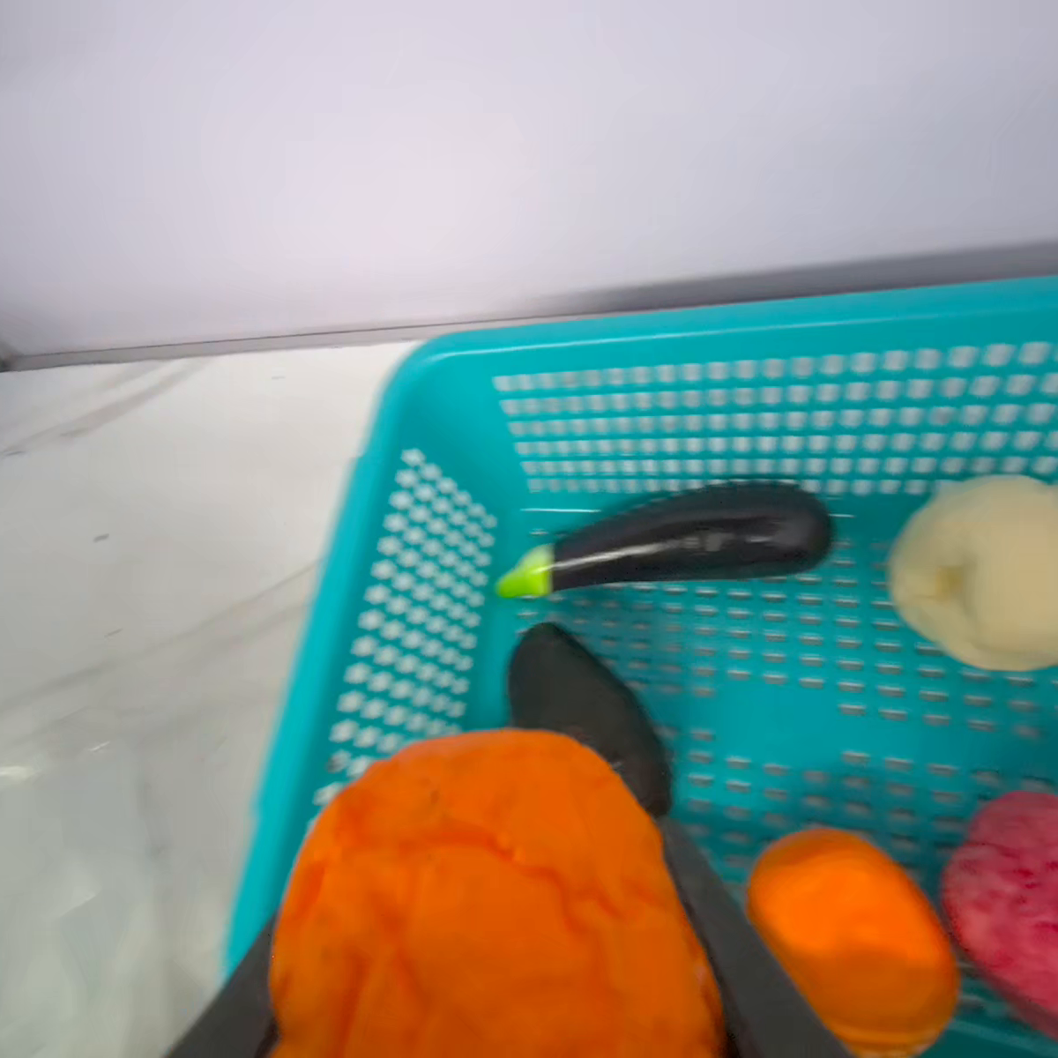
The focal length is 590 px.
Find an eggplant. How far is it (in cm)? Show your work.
Position in the image: (743, 531)
Endpoints: (660, 499), (667, 580)
Size in the image = √((667 − 660)² + (580 − 499)²) = 81 px
Physical size ≈ 3.6 cm
Depth = focal length × physical size / size in the image = 590 × 3.6 / 81 = 26.2 cm
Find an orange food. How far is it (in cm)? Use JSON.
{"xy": [843, 916], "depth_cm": 19.6}
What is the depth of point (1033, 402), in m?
0.225
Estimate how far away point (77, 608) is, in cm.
43.4
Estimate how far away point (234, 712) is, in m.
0.356
